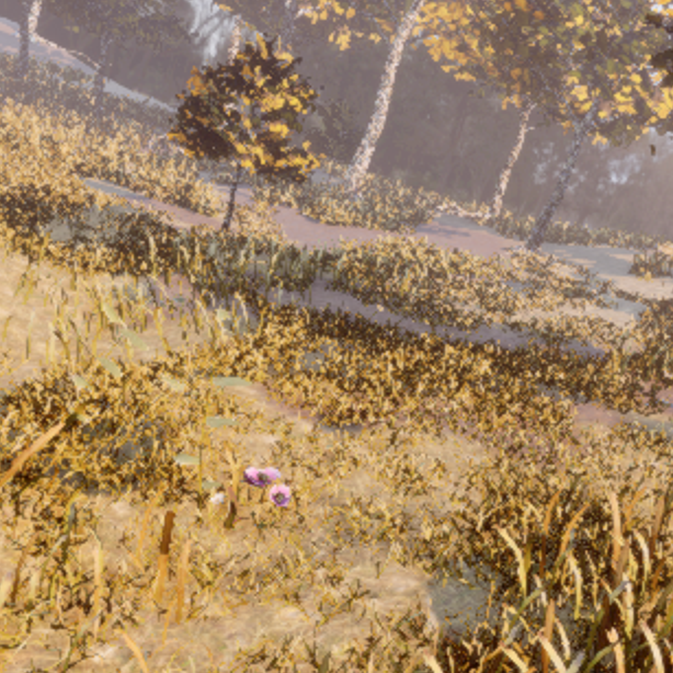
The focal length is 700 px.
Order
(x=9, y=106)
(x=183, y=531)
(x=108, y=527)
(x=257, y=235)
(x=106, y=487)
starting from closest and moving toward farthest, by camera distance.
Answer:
(x=108, y=527), (x=183, y=531), (x=106, y=487), (x=257, y=235), (x=9, y=106)

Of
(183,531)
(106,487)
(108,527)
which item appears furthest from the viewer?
(106,487)

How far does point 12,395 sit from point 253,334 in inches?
233

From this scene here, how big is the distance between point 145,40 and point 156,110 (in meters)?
19.5

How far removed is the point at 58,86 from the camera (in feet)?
251

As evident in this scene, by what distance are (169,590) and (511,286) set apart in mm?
23989

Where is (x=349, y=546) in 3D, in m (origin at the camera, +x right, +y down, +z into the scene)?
(0.19, 2.67, 8.59)

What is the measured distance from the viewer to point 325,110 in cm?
5693

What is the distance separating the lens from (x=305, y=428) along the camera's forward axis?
11475 millimetres

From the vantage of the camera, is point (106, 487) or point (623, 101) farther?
point (623, 101)

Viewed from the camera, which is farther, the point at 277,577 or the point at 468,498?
the point at 468,498

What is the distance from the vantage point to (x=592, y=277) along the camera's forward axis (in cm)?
3384

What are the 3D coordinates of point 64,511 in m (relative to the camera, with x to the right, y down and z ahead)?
(-3.03, 2.07, 8.41)

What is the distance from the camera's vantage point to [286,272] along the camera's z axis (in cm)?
2213

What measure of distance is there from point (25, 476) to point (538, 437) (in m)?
8.01

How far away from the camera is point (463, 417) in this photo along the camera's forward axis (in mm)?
12436

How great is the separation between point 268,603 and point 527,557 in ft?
9.24

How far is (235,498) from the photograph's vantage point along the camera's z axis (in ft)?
29.3

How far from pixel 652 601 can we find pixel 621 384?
951 cm

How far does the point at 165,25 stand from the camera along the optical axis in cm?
6417

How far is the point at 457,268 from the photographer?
29970 millimetres

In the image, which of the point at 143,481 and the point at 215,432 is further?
the point at 215,432

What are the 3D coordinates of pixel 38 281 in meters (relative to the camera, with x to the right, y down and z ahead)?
(-7.35, -1.18, 19.62)
